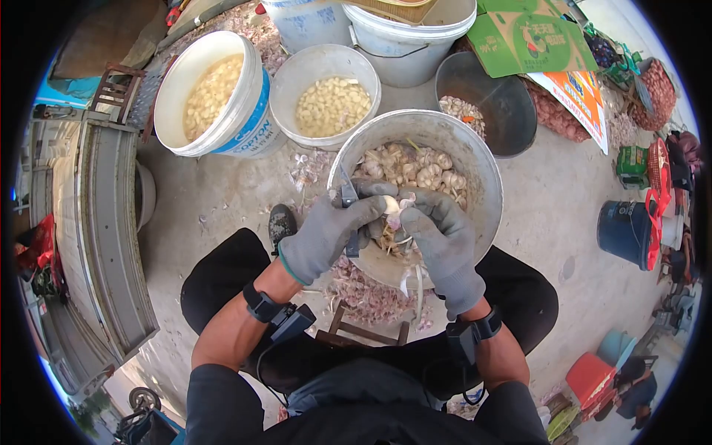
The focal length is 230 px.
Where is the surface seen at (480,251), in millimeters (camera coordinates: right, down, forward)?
(216, 54, 374)

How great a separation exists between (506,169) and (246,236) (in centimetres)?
83.8

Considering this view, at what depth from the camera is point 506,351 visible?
0.243 metres

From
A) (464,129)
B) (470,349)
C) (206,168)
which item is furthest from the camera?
(206,168)

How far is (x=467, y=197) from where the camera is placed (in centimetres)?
48.7

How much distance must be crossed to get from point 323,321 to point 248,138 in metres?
0.655

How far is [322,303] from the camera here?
0.778 m

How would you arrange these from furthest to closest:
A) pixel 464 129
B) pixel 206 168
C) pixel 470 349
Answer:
1. pixel 206 168
2. pixel 464 129
3. pixel 470 349

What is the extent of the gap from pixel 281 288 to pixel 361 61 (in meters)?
0.506

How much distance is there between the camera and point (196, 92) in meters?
0.441

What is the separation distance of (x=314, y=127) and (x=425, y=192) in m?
0.486

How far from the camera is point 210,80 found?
1.406 ft

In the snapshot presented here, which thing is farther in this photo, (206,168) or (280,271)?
(206,168)

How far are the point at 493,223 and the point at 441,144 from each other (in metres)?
0.212

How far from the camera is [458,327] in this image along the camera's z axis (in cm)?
23.9

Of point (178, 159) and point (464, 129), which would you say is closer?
point (464, 129)

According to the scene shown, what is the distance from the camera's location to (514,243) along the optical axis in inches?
28.17

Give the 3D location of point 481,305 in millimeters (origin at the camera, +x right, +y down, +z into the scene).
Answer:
(156, 109, 253)

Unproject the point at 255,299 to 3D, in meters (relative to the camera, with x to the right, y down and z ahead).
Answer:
(-0.135, 0.097, 0.253)

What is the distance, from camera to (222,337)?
0.768 feet

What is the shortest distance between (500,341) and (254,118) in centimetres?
63.8

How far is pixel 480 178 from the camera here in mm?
408
